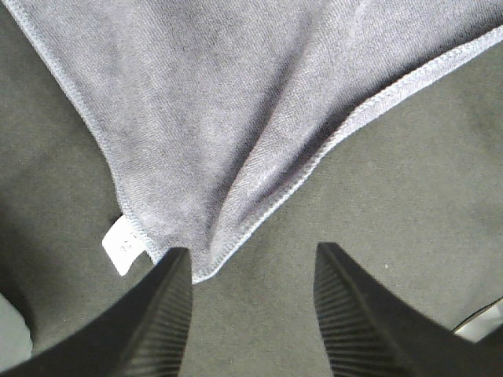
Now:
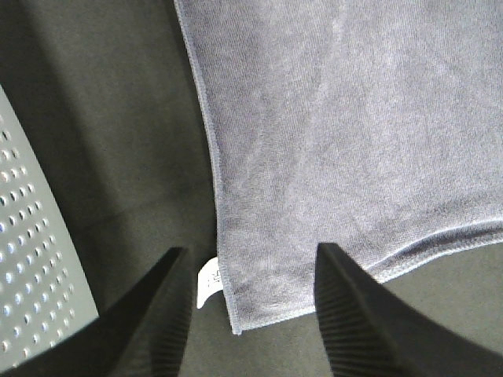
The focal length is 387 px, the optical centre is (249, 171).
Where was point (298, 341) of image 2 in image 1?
[260, 278]
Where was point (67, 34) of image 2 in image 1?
out of view
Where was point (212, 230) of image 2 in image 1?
[111, 183]
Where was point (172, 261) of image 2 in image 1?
on the gripper
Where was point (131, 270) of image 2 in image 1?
[35, 254]
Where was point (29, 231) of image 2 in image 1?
out of view
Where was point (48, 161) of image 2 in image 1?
out of view
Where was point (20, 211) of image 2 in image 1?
out of view
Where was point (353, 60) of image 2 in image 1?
out of view
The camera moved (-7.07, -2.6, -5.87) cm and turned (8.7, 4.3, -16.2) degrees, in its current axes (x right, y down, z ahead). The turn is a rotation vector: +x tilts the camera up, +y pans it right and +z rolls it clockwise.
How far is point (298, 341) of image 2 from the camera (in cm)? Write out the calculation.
In image 1: (260, 278)
Lens distortion: small
Without the rotation = (260, 278) rotated by (-8.7, -4.3, 16.2) degrees = (190, 339)
Disparity in x = 190 − 298 = -108 px
Pixels from centre = 190 − 249 = -59 px
Depth = (focal length × move right − pixels from centre × move ahead) ÷ disparity = (387 × (-7.07) − (-59) × (-5.87)) ÷ (-108) = (-2736.09 − 346.33) ÷ (-108) = -3082.42 ÷ (-108) = 28.5 cm
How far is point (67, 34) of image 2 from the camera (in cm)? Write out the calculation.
In image 1: out of view, so can't triangulate
Depth by eye ≈ 23.7 cm
